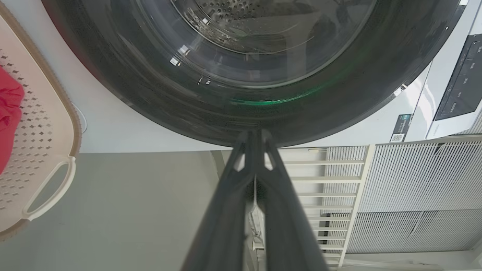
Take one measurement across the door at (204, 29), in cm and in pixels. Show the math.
Physical size ≈ 48.4 cm
Edges: (58, 29), (452, 29)
Size in pixels = 452 - 58 = 394 px
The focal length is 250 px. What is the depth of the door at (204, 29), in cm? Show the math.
Distance from the camera = focal length × physical size / size in pixels = 250 × 48.4 / 394 = 30.7 cm
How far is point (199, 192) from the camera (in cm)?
148.9
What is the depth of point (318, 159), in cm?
189.0
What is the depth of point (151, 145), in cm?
52.0
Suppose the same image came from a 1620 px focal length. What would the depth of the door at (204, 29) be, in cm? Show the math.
Distance from the camera = focal length × physical size / size in pixels = 1620 × 48.4 / 394 = 199.0 cm
